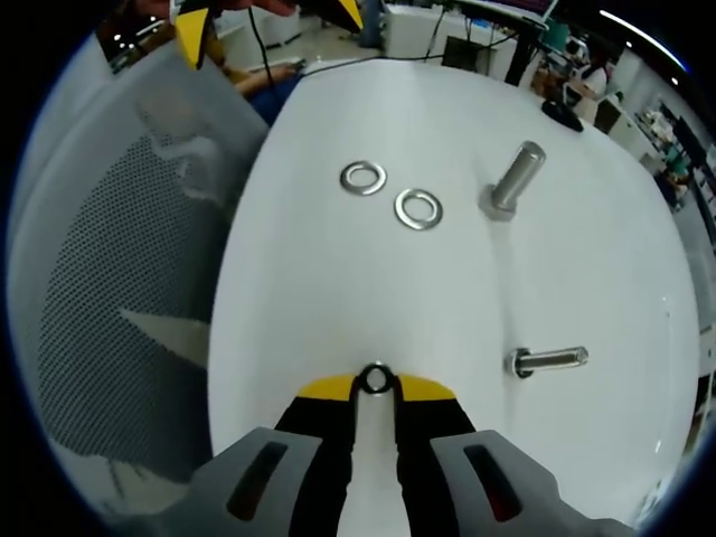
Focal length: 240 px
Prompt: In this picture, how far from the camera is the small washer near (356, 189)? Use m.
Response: 0.171 meters

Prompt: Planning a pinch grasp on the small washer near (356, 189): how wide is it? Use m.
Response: 0.036 meters

